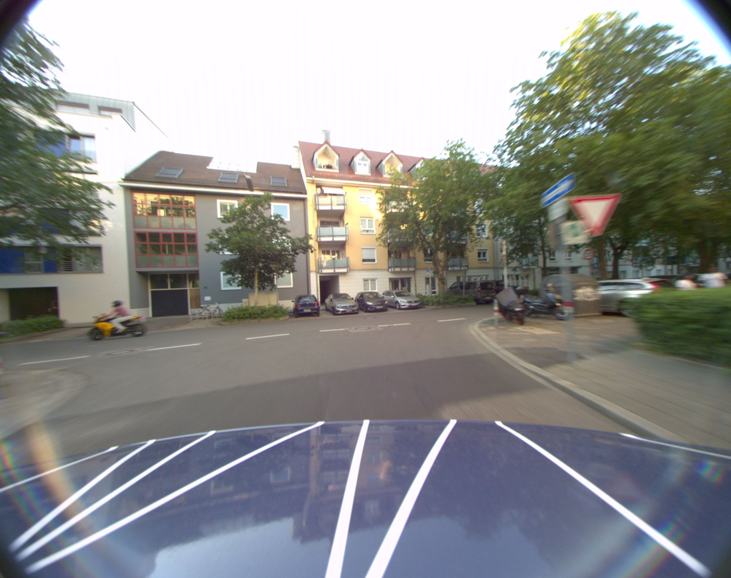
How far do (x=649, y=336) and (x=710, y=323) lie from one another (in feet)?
4.39

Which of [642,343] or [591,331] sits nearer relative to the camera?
[642,343]

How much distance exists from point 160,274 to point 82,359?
15578 millimetres

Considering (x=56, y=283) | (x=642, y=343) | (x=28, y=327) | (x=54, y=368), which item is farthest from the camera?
(x=56, y=283)

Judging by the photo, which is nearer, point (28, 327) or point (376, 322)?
point (376, 322)

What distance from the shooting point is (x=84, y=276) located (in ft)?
59.0

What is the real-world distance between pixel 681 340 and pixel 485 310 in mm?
12819

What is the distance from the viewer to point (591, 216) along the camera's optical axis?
15.3 feet

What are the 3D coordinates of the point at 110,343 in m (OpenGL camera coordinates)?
(-10.95, -2.18, -10.98)

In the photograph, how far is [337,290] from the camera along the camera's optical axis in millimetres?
25026

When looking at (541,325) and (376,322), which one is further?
(376,322)

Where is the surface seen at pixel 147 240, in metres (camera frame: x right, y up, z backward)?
(-16.40, 3.84, -19.20)

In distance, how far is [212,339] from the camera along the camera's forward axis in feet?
33.3

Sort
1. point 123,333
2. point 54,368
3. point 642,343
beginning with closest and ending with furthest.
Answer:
point 642,343
point 54,368
point 123,333

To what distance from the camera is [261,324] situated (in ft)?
50.4

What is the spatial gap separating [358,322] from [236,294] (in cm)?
1287

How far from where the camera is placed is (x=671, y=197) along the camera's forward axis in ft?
29.5

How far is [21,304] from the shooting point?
57.8ft

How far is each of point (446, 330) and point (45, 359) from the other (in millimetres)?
13532

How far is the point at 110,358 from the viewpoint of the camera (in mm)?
8081

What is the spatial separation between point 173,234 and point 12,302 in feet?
35.7

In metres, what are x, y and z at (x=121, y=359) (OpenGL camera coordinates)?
(-7.40, -2.04, -7.72)

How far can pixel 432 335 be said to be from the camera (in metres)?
8.73
